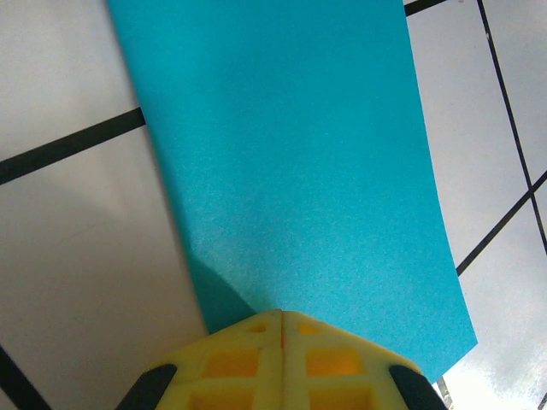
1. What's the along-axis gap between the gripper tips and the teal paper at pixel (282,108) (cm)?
2.9cm
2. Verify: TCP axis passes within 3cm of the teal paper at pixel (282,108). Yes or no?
no
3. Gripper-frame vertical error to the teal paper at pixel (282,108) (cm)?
5.5cm up
